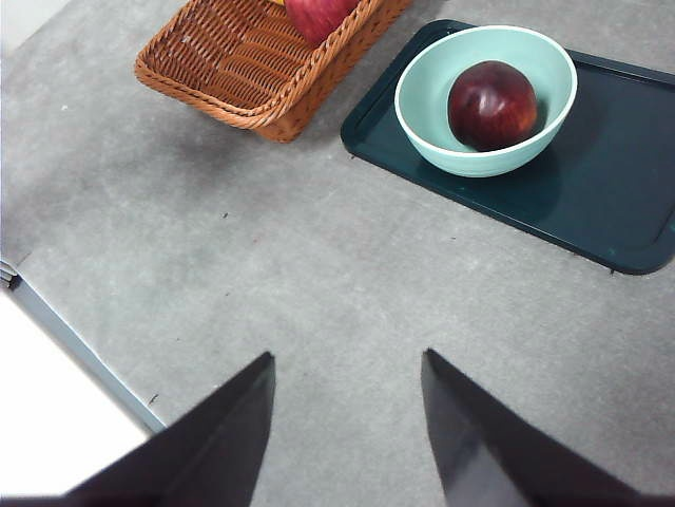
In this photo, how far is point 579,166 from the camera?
343 mm

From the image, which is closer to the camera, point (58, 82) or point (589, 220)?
point (589, 220)

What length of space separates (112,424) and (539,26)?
0.475 meters

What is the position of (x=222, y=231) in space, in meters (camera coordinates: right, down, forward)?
(-0.106, -0.017, 0.407)

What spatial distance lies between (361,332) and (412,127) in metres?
0.152

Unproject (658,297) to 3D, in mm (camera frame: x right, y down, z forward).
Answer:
(190, 27, 291)

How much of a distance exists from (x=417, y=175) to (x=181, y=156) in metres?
0.236

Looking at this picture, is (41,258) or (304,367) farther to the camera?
(41,258)

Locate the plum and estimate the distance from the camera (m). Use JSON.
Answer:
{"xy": [493, 106], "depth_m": 0.320}

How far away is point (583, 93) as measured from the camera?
0.371m

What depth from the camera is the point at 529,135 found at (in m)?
0.340

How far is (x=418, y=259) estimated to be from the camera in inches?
13.62

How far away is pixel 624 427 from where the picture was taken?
0.265 m

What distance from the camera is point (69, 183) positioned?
49.1 cm

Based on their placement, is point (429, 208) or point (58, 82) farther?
point (58, 82)

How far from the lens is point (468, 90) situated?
0.328 m

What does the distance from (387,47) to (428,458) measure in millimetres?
365

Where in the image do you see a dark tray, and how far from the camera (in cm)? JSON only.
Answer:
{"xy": [612, 202], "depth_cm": 32.3}

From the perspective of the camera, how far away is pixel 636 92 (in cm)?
35.8

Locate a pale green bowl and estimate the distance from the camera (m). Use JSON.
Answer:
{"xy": [426, 116], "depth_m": 0.367}
